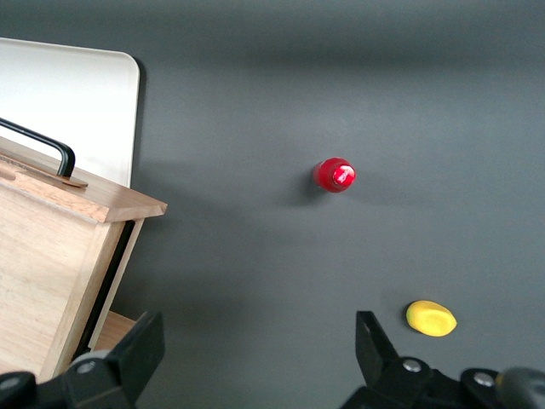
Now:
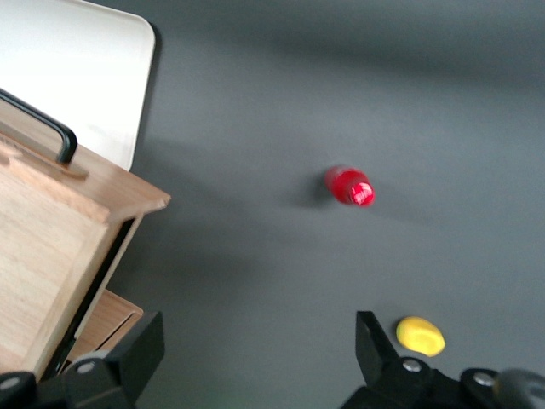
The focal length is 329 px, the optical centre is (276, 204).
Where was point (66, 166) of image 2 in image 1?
[67, 179]
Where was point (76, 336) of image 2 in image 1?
[90, 346]
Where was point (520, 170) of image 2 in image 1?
[496, 143]
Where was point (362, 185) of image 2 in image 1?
[343, 167]
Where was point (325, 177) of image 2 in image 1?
[313, 173]
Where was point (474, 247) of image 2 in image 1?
[467, 222]
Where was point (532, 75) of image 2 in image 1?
[489, 54]
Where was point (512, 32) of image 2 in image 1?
[462, 20]
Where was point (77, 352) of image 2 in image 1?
hidden
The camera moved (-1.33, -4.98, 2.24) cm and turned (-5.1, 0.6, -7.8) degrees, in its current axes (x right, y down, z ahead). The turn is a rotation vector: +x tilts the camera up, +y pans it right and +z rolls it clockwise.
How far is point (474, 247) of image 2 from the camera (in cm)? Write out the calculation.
Same point in image 1: (467, 222)
Lens distortion: small
With the camera's turn undone = (467, 222) rotated by (5.1, -0.6, 7.8) degrees = (459, 218)
Disparity in y = 218 - 247 = -29 px
Pixels from centre = 218 - 204 = 14 px
Depth = (focal length · move down - pixels from centre · move ahead) / disparity = (329 · (-4.98) - 14 · 2.24) / (-29) = (-1638.42 - 31.36) / (-29) = -1669.78 / (-29) = 57.6 cm
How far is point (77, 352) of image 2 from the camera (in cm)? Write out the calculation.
Same point in image 1: hidden, so can't triangulate
Estimated depth ≈ 45.6 cm
